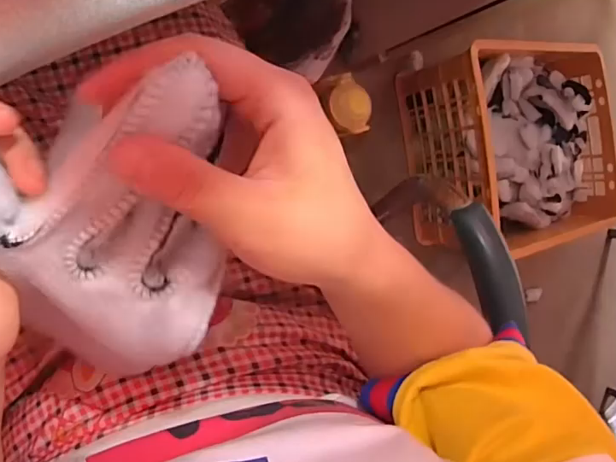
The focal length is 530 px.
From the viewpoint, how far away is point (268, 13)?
0.84 m

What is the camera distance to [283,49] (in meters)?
0.90

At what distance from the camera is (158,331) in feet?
0.69

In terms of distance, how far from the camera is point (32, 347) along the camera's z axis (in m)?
0.35

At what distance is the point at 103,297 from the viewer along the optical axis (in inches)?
7.69

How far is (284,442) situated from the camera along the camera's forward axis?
256 millimetres

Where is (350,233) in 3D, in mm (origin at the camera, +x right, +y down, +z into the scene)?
(17, 1, 202)

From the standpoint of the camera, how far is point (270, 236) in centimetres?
18.4

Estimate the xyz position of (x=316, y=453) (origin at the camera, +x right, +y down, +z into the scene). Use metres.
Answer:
(0.011, 0.109, 0.248)

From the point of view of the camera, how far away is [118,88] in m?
0.17

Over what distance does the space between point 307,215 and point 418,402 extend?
0.558 ft

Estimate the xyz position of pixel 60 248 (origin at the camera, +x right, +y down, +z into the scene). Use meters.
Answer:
(-0.090, 0.007, 0.177)

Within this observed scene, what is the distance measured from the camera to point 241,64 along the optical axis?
0.18 m
